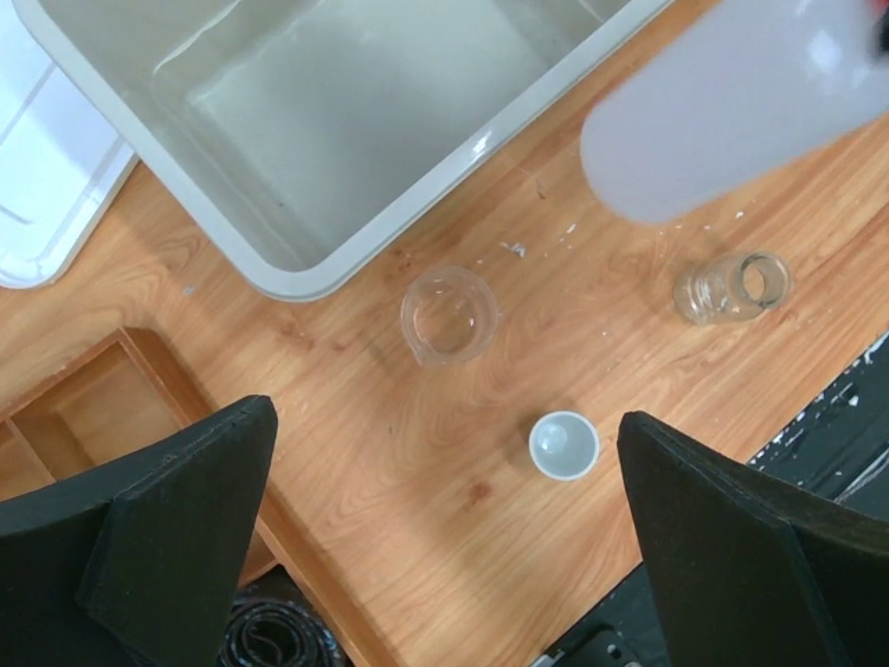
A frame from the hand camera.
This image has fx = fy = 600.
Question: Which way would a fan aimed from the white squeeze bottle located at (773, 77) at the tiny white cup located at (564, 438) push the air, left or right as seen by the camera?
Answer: left

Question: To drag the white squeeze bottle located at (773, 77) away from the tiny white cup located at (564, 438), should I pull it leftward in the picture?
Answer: no

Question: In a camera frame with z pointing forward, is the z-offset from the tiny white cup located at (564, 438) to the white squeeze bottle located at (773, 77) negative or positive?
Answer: negative

